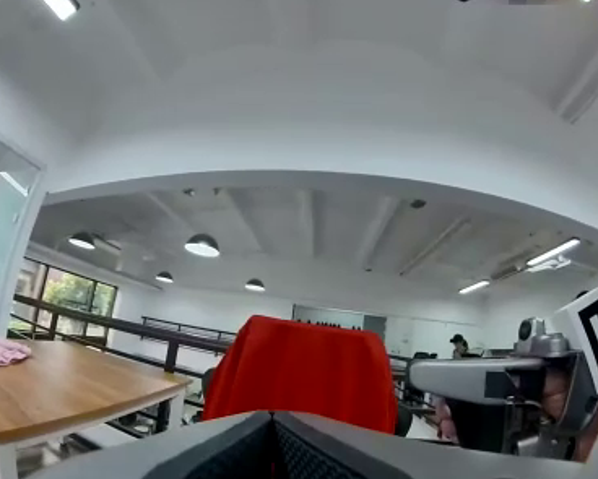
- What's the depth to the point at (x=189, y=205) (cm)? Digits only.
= 537.4
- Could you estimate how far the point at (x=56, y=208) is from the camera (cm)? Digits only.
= 424.3
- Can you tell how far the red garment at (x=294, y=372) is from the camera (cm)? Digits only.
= 41.1
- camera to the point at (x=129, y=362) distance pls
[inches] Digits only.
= 46.4
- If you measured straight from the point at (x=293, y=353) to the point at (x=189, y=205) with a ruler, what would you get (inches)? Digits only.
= 221.9
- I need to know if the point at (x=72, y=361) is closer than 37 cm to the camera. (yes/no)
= No.
